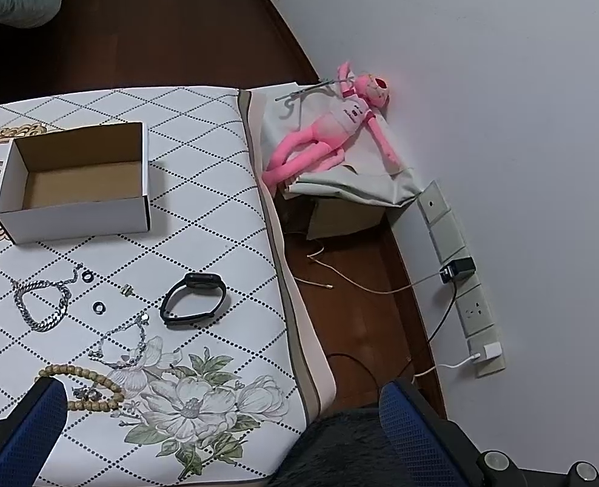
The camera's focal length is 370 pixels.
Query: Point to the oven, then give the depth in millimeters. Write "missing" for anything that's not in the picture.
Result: missing
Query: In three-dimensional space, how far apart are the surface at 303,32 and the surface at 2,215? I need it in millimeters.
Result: 1375
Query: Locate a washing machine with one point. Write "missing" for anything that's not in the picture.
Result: missing
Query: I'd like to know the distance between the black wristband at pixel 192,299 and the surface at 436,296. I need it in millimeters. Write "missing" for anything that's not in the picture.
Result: 650
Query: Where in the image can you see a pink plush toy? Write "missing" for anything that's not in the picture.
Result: 330,128
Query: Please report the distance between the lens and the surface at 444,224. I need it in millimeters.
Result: 816
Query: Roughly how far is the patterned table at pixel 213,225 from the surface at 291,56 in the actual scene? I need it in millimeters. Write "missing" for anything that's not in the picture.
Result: 1303
